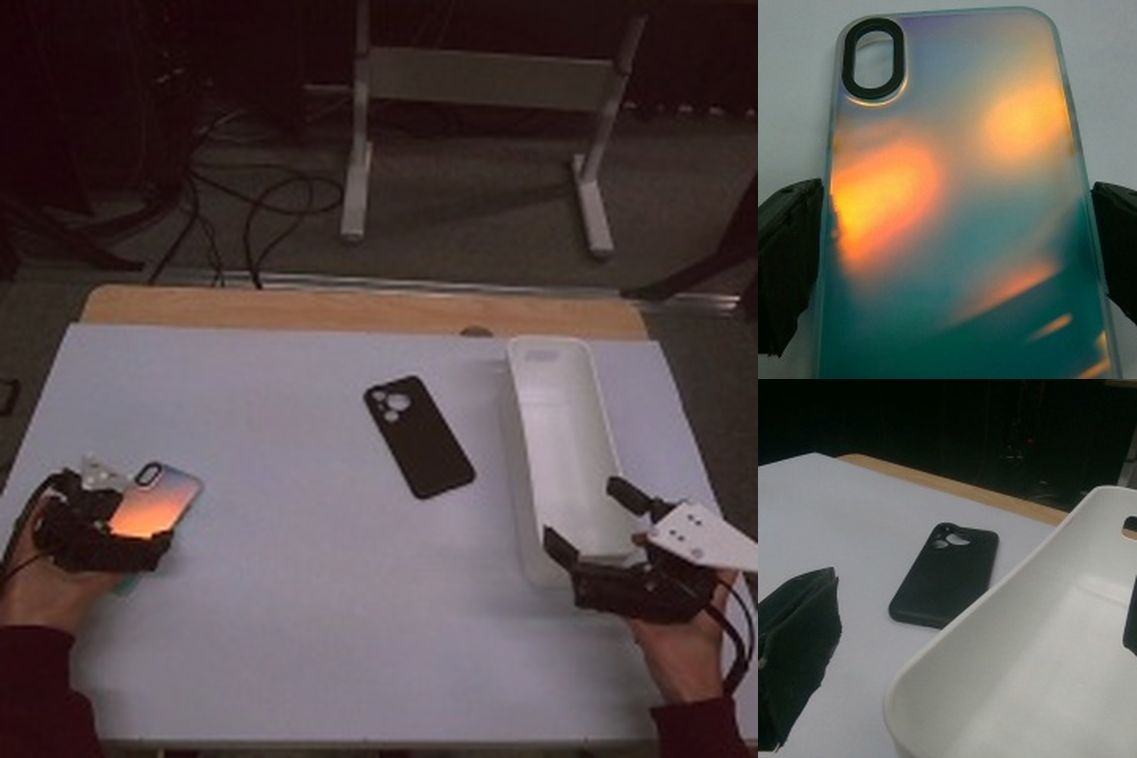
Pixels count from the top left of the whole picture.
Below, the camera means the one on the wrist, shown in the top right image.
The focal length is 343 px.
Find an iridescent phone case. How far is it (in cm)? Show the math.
Pixel: (961, 206)
Edge pixels: (826, 193), (1089, 193)
Size in pixels = 1089 - 826 = 263 px
True size ≈ 6.5 cm
Distance = focal length * true size / size in pixels = 343 * 6.5 / 263 = 8.5 cm
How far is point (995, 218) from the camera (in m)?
0.083
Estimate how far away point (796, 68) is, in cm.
12.1
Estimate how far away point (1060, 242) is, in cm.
8.1
